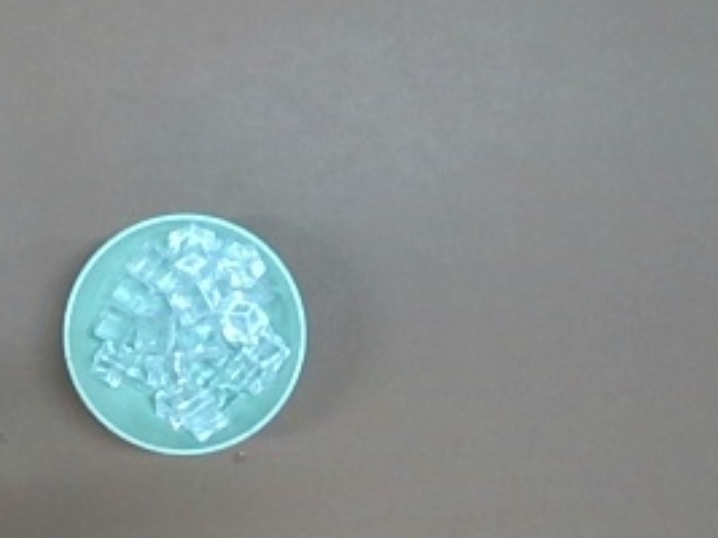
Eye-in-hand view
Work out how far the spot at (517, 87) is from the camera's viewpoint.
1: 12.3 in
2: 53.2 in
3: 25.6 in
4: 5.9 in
3
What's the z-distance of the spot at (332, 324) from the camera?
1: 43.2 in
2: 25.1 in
2
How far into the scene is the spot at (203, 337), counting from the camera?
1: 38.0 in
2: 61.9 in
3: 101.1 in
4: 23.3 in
4
